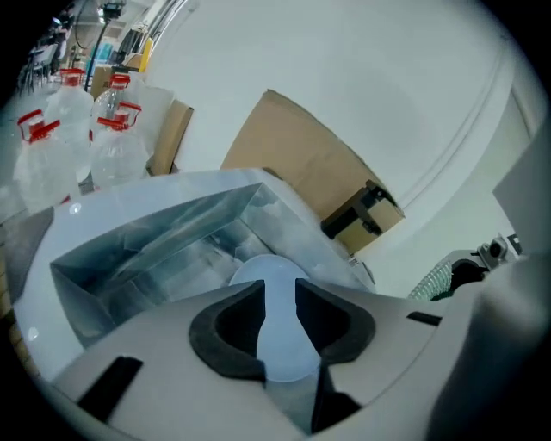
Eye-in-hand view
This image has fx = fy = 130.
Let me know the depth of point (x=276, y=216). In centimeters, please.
approx. 30.1 centimeters
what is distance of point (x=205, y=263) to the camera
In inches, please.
approx. 8.2 inches
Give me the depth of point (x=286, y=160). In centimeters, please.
approx. 38.2 centimeters
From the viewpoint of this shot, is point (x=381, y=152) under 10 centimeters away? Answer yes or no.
no
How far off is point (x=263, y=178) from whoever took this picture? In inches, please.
approx. 11.7 inches
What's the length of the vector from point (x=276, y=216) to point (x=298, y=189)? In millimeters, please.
approx. 142 millimeters
